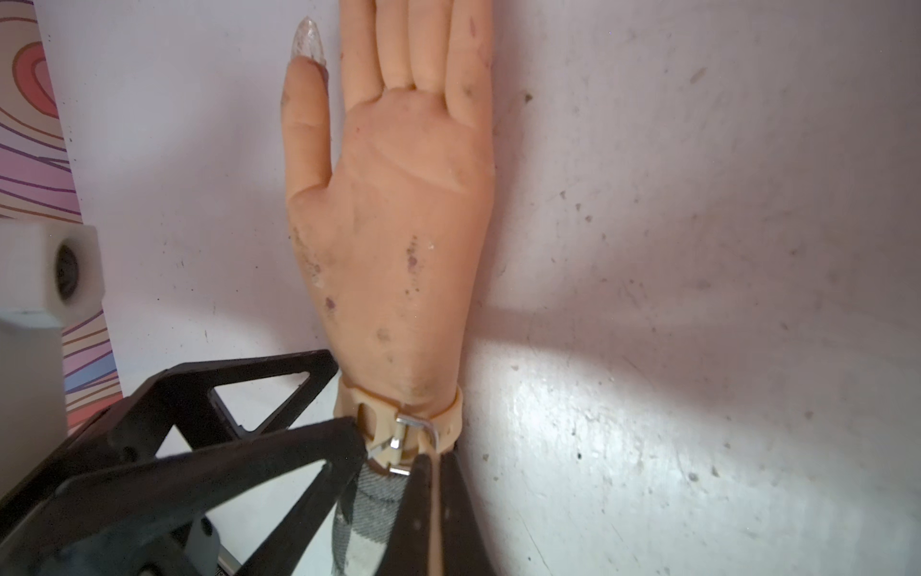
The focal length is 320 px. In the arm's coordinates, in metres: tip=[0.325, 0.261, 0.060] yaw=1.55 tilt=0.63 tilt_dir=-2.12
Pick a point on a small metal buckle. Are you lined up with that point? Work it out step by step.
Small metal buckle: pixel (401, 431)
Where the gripper would land if lowered straight down: (509, 400)
Error right in the picture ≈ -0.028 m
Error up in the picture ≈ -0.004 m
Picture right, in the arm's axes = (cos(yaw), sin(yaw)) = (cos(1.55), sin(1.55)) = (0.021, 1.000)
Picture up, in the arm's axes = (-sin(yaw), cos(yaw)) = (-1.000, 0.021)
Move = error right × picture right + error up × picture up = -0.028 × (0.021, 1.000) + (-0.004) × (-1.000, 0.021) = (0.003, -0.028) m
New position = tip + move = (0.325, 0.261) + (0.003, -0.028) = (0.328, 0.233) m
Distance to move = √(0.003² + (-0.028)²) = 0.028 m
Lined up (within 0.02 m)? 0.028 ≥ 0.02, so no
